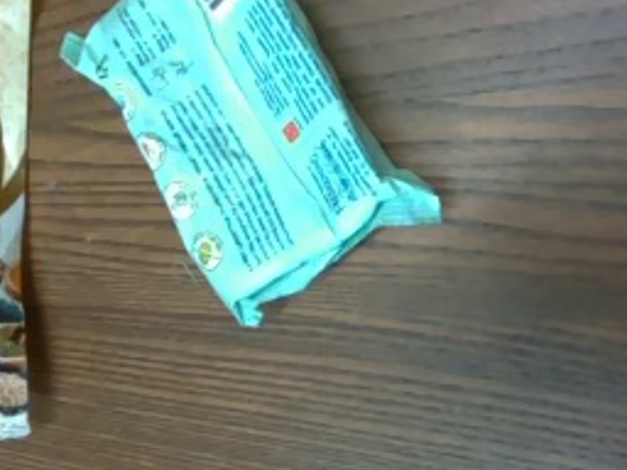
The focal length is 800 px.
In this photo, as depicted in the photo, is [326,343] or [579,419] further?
[326,343]

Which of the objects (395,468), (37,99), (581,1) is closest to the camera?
(581,1)

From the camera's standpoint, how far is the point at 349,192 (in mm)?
238

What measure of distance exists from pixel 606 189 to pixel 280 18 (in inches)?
4.15

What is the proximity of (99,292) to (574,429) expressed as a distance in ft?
0.574

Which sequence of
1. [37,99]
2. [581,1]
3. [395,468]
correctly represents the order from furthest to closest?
[37,99] > [395,468] > [581,1]

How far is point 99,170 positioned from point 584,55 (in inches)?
6.58

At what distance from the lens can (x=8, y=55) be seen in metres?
0.295

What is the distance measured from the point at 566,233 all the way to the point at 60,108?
0.605 ft

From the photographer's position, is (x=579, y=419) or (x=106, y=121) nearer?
(x=579, y=419)

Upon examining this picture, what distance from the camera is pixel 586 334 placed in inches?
9.98

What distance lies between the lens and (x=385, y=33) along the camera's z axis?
259 millimetres

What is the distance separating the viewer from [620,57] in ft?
0.789

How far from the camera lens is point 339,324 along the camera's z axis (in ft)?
0.910

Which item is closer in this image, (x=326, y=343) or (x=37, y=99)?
(x=326, y=343)

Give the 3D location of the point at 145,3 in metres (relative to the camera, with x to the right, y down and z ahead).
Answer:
(-0.054, -0.074, 0.253)

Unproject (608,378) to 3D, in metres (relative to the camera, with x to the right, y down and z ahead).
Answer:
(0.086, 0.043, 0.254)

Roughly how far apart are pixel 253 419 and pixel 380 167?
11.1 cm

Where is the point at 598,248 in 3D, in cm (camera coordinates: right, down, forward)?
(8.1, 0.5, 24.9)

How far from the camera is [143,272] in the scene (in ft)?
0.982

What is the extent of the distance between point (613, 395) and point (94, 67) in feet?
0.626

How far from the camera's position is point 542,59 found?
9.70 inches

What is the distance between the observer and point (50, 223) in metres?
0.309
